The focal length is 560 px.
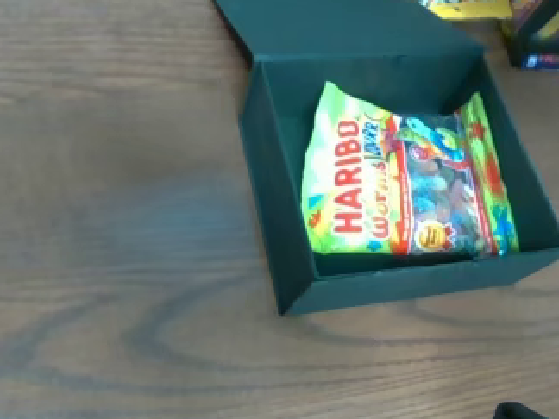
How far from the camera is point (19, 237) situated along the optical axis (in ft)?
1.323

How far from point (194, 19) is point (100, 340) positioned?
31.8 cm

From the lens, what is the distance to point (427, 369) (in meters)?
0.434

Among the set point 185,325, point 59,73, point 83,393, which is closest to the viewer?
point 83,393

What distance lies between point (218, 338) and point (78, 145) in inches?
7.69

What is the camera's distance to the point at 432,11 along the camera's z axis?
22.37 inches

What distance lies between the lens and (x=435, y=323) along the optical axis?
0.454 metres

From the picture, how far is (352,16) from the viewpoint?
1.795ft

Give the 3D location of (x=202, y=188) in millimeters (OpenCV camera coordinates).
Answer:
(-64, -17, 458)

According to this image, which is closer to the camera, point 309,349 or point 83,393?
point 83,393

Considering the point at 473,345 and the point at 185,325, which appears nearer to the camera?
the point at 185,325

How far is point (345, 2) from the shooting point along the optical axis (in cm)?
58.4

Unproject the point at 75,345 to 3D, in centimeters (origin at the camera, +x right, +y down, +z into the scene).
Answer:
(-14.4, 9.6, 37.8)

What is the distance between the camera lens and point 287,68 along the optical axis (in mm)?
446

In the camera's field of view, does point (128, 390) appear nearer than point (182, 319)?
Yes

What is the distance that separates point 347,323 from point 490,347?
0.117 meters

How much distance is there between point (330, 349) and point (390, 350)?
4.8 cm

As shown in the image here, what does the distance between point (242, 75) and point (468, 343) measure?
0.301 meters

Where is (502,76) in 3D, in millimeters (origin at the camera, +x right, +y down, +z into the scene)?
(223, -134, 597)

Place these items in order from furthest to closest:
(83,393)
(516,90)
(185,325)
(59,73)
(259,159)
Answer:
1. (516,90)
2. (59,73)
3. (259,159)
4. (185,325)
5. (83,393)

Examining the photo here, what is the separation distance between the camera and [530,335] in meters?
0.469

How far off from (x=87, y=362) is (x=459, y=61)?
0.381m

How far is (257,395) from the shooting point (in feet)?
1.295
